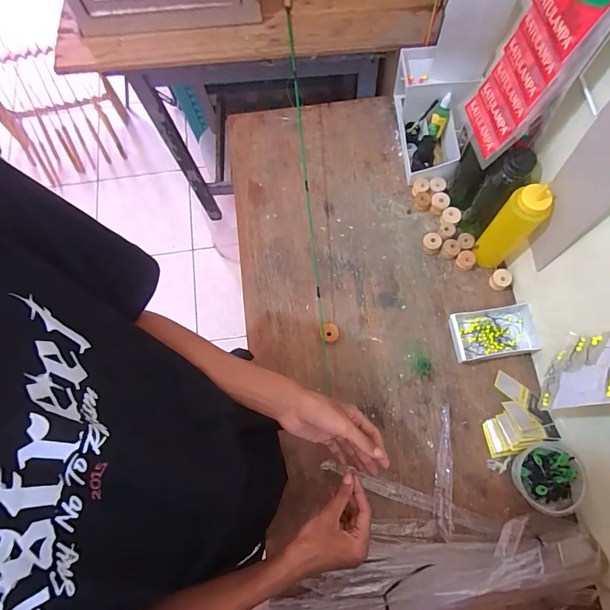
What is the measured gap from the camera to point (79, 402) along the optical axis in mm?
259

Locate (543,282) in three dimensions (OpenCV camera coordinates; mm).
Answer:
(387, -34, 580)

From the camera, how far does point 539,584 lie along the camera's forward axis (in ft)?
1.515

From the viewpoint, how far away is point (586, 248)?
0.492 m

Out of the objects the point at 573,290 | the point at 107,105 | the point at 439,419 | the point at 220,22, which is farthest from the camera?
the point at 107,105

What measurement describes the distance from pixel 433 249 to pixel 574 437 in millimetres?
385

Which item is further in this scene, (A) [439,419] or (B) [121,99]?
(B) [121,99]

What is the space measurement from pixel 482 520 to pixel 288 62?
899 millimetres

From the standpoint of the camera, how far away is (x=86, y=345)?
289 mm

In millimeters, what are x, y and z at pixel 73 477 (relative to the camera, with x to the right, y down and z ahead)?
(-145, 111, 239)

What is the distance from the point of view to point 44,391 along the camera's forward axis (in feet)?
0.780

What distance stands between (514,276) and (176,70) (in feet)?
2.562

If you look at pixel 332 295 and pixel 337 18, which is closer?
pixel 332 295

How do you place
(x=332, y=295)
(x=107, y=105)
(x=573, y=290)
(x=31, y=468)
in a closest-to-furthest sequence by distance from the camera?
(x=31, y=468) < (x=573, y=290) < (x=332, y=295) < (x=107, y=105)

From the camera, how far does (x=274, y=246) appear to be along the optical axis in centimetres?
73.6

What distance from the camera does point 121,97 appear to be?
1.737 metres

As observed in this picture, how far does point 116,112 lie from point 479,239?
1.659 metres

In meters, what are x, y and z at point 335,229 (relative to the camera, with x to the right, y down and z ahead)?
(0.064, -0.143, 0.738)

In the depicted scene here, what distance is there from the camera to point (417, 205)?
72.0cm

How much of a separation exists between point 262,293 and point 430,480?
0.434 m

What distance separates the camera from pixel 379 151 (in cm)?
78.0

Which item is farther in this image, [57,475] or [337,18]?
[337,18]

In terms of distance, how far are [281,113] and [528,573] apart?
3.010 feet
